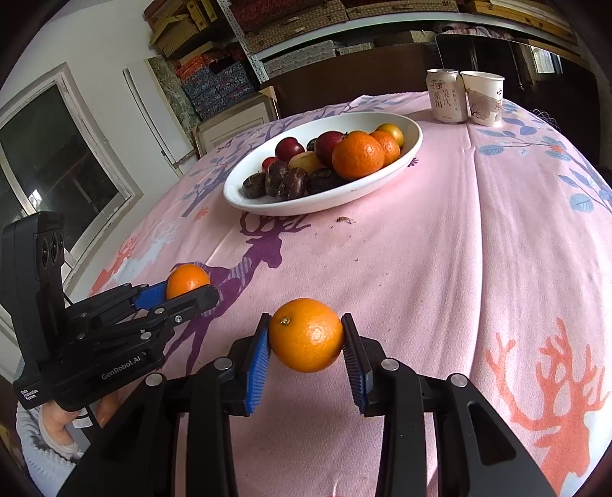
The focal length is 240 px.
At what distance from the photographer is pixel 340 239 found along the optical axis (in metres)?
0.194

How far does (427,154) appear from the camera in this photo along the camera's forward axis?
234mm

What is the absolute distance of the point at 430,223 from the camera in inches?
6.59

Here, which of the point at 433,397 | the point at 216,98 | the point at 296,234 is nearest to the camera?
the point at 433,397

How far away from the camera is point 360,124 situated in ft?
1.040

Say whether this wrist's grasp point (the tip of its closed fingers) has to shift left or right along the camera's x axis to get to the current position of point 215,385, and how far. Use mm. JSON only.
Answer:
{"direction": "left", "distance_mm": 31}

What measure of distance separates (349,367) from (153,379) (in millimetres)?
78

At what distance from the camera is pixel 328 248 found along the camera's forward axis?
0.192m

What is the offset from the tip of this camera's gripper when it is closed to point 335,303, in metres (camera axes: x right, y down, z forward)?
(0.017, -0.008, 0.026)

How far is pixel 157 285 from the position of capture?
16.5 cm

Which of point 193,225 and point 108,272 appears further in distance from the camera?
point 108,272

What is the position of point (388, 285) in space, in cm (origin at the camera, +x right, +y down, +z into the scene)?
(5.3, 1.6, 14.9)

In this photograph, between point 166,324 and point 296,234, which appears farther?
point 296,234

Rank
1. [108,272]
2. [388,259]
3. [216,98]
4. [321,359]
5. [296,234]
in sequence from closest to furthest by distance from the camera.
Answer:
1. [321,359]
2. [388,259]
3. [296,234]
4. [108,272]
5. [216,98]

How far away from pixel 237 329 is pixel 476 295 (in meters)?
0.168

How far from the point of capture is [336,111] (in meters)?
0.451

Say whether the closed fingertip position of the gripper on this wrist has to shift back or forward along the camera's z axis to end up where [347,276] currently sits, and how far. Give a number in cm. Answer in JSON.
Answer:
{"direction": "forward", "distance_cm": 3.7}

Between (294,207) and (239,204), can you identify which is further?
(239,204)

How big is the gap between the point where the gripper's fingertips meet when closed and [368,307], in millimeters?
41

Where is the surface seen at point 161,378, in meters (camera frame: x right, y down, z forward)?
(-0.052, 0.042, 0.065)

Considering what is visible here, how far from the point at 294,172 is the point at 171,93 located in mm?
1639

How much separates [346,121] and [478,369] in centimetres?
37.0

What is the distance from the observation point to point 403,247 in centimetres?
16.4

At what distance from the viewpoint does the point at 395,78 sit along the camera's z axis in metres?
0.778

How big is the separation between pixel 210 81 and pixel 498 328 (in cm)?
171.8

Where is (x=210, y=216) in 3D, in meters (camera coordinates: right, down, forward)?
(-0.140, -0.065, 0.317)

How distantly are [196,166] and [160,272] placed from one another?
1.422ft
